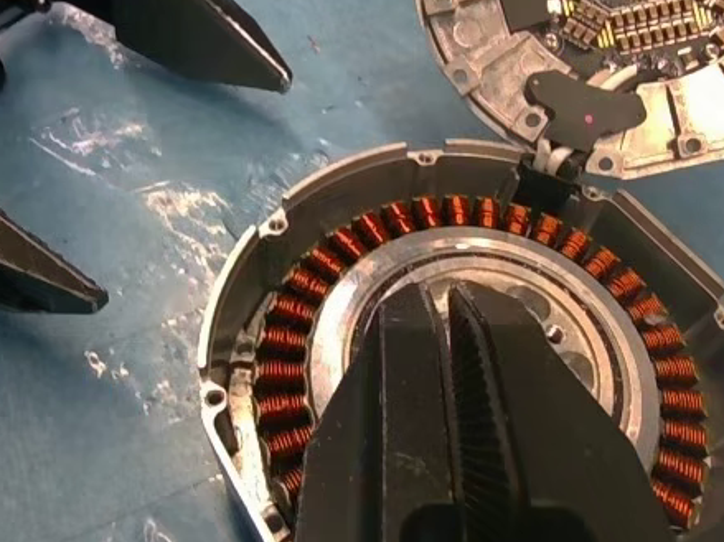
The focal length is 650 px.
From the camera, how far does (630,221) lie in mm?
129

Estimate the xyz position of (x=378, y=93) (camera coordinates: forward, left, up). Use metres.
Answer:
(0.184, -0.005, 0.051)

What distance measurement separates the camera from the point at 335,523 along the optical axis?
0.204ft

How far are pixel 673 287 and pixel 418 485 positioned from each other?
8.6 centimetres

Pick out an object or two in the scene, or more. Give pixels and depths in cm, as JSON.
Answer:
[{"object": "motor housing", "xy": [287, 368], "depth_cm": 11.6}]

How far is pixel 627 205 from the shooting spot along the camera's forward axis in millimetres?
129

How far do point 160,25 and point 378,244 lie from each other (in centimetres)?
8.8

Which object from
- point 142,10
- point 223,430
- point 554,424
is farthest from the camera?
point 142,10

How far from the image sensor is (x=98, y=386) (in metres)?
0.135

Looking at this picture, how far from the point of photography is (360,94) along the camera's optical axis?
0.600 ft

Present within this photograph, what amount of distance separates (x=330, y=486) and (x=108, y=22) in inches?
6.09

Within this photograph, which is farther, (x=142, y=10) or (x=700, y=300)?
(x=142, y=10)

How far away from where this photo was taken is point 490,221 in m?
0.134

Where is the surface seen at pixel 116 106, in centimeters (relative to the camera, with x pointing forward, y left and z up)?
(17.4, 6.6, 4.5)

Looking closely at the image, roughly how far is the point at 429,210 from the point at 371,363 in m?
0.060

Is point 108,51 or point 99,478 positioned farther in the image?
point 108,51

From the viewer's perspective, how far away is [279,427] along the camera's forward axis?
0.112 m

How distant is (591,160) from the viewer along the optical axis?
0.129 metres
